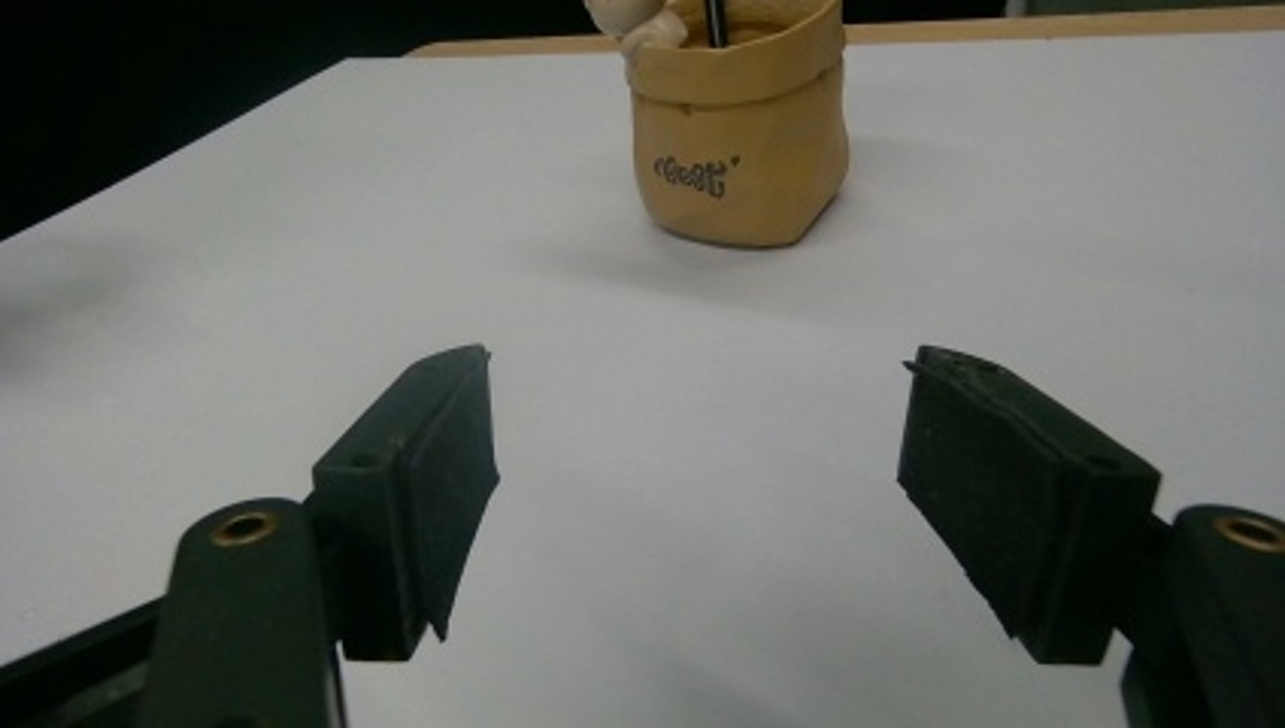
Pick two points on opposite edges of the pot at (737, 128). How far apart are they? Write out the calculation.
True span ~ 7.6 cm
Opposite edges: (634, 124), (844, 124)
Apparent span = 844 - 634 = 210 px
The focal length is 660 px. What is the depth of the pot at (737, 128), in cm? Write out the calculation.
Distance = focal length * true span / apparent span = 660 * 7.6 / 210 = 23.9 cm
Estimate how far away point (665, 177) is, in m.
0.251
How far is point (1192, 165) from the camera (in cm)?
23.6
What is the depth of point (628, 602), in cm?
15.9
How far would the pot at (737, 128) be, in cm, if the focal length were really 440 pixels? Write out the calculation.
Distance = focal length * true span / apparent span = 440 * 7.6 / 210 = 15.9 cm
